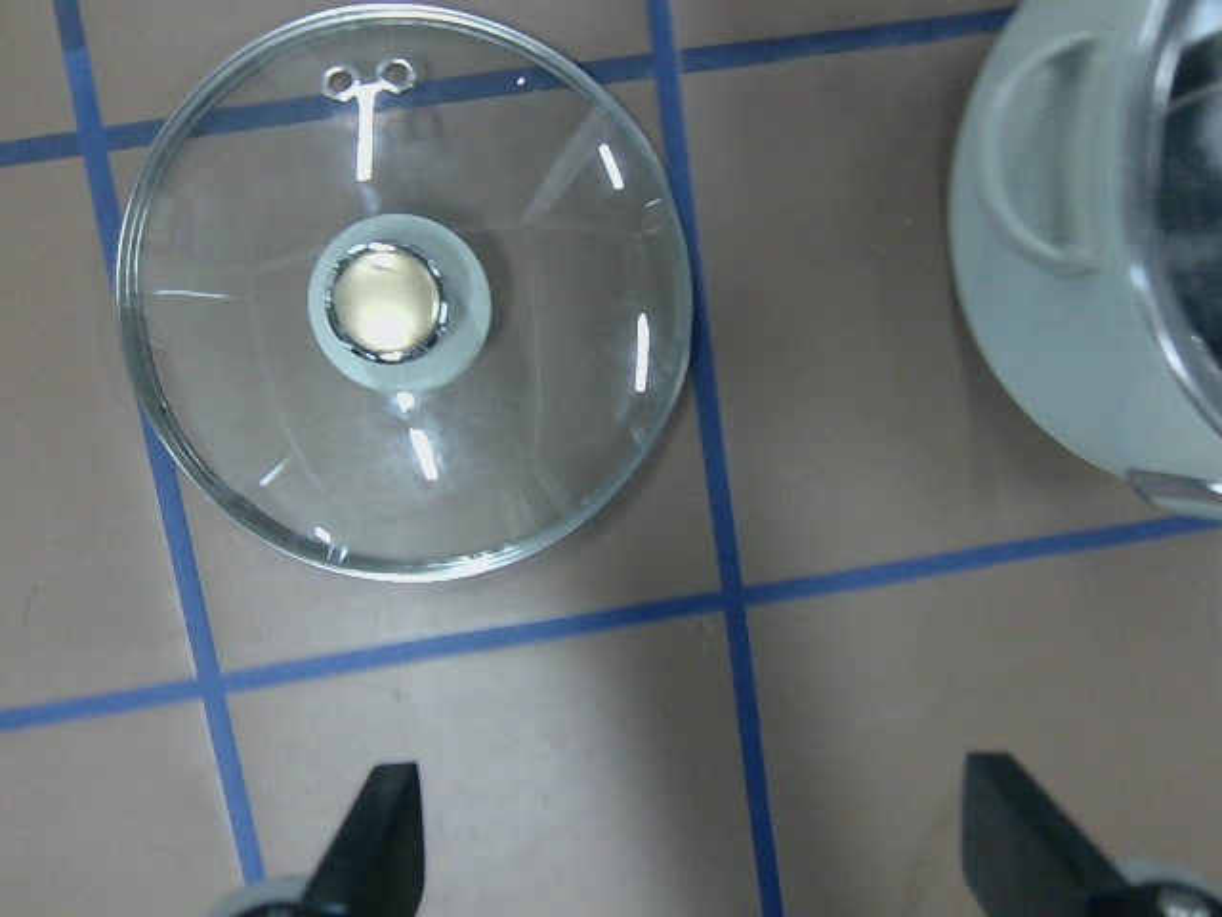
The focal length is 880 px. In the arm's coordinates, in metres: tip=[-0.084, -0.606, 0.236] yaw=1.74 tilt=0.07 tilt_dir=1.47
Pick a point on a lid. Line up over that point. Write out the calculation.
Lid: pixel (405, 281)
Where the gripper would land: (609, 523)
Gap right in the image: about -0.077 m
Gap up in the image: about 0.103 m
Image right, in the arm's axes = (cos(yaw), sin(yaw)) = (cos(1.74), sin(1.74)) = (-0.168, 0.986)
Image up, in the arm's axes = (-sin(yaw), cos(yaw)) = (-0.986, -0.168)
Move = gap right * image right + gap up * image up = -0.077 * (-0.168, 0.986) + 0.103 * (-0.986, -0.168) = (-0.089, -0.093) m
Target = tip + move = (-0.084, -0.606) + (-0.089, -0.093) = (-0.173, -0.699) m
Length of the move = sqrt((-0.089)^2 + (-0.093)^2) = 0.129 m
Lined up to begin with (within 0.02 m)? 0.129 >= 0.02, so no
